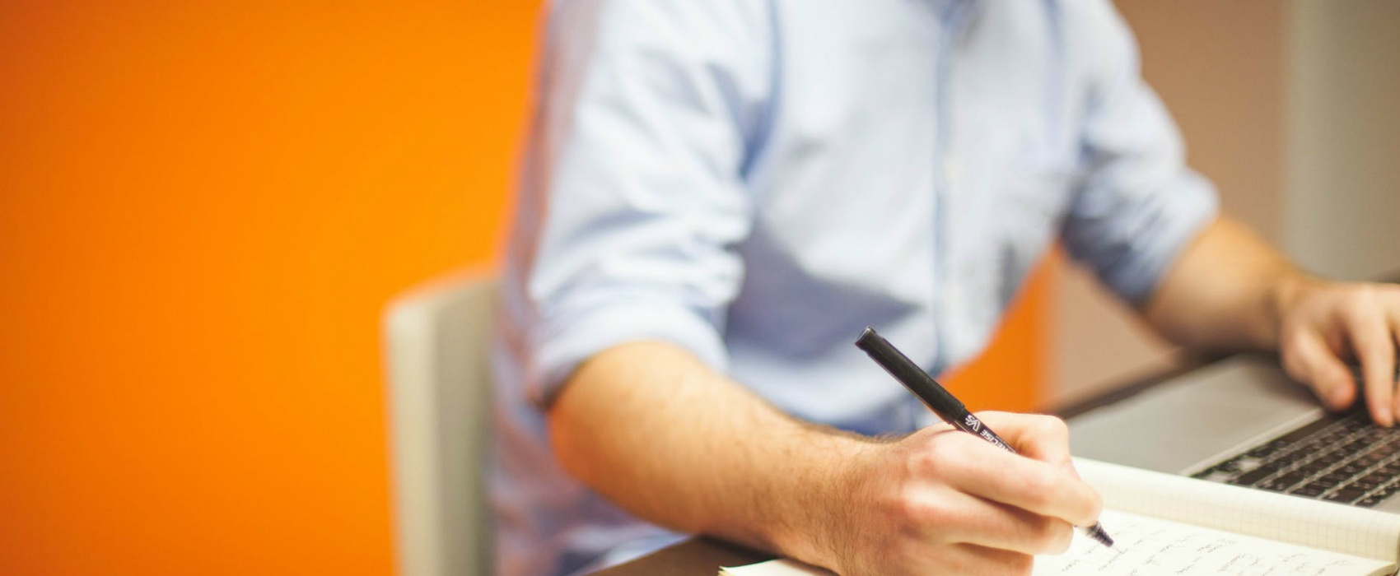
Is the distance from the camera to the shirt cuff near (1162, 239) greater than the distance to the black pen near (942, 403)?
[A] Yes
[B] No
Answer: [A]
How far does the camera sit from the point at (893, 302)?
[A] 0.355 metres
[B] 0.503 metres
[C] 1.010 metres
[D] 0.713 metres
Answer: [C]
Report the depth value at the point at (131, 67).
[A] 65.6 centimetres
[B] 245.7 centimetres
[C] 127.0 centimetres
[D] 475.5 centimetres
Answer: [C]
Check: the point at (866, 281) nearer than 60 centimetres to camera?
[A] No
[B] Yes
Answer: [A]
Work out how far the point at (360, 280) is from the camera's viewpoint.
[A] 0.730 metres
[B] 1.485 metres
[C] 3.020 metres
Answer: [B]
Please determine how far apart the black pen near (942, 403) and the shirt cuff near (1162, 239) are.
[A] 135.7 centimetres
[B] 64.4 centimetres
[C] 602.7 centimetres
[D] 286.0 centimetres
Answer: [B]
